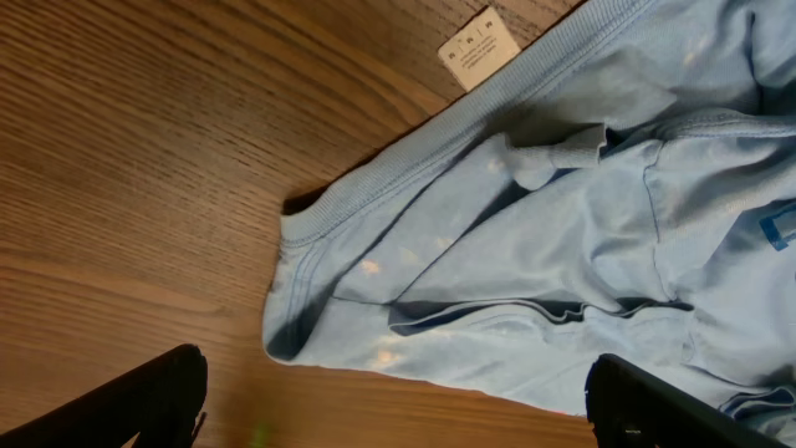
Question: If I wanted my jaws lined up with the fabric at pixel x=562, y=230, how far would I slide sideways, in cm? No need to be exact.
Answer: Right 9 centimetres.

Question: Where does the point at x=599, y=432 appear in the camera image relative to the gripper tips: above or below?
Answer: Below.

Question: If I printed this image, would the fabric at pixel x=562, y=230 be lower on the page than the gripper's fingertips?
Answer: No.

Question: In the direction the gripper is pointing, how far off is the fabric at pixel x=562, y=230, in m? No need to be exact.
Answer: About 0.12 metres.

